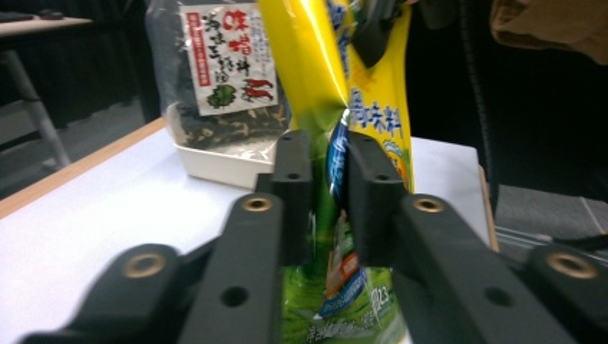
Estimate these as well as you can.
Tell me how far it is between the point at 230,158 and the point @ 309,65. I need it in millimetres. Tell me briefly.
Approximately 276 millimeters.
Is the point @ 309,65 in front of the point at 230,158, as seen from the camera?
Yes
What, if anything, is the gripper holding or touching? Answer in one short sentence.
It is gripping a shiny yellow and green packet.
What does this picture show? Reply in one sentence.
A dark gripper is closed around a shiny packet above a white table, with another clear packaged food item standing behind it.
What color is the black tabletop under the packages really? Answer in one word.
White
